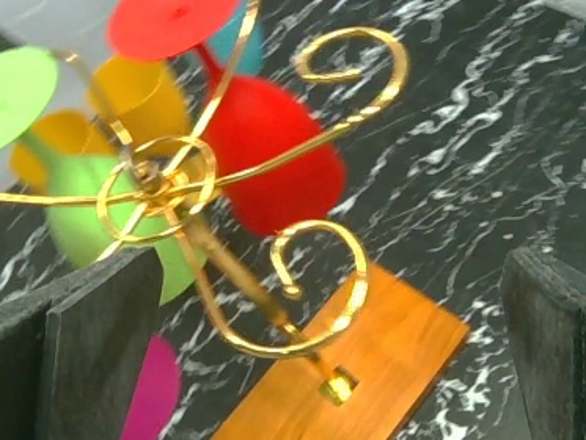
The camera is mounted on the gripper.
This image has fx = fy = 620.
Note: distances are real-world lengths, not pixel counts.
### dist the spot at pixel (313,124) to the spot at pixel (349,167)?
26.5 cm.

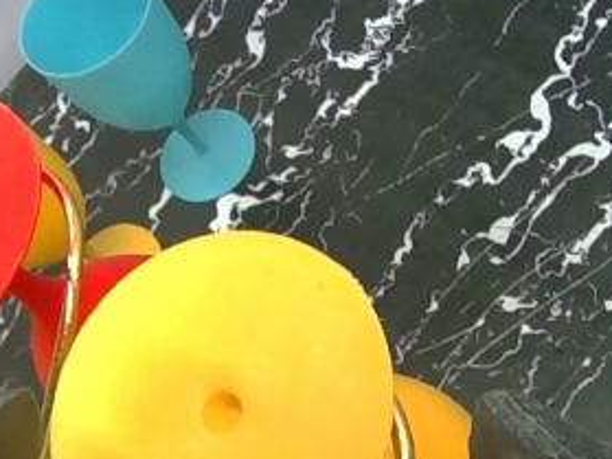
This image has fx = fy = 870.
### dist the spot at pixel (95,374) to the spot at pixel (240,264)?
3.9 cm.

